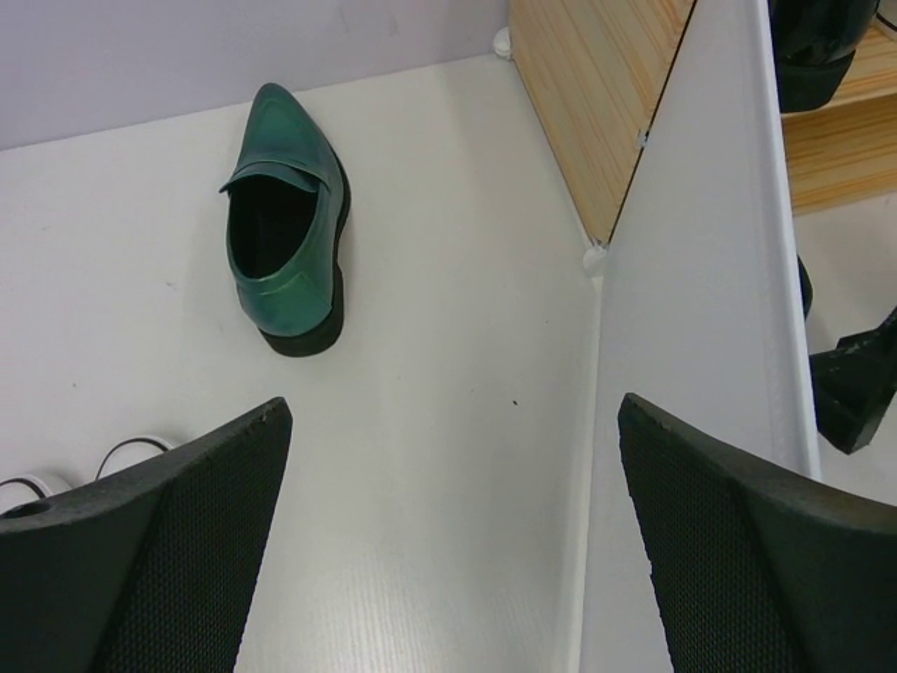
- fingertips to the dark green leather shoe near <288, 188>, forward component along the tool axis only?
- 13.2 in
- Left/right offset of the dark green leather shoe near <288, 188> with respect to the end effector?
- Left 5.8 in
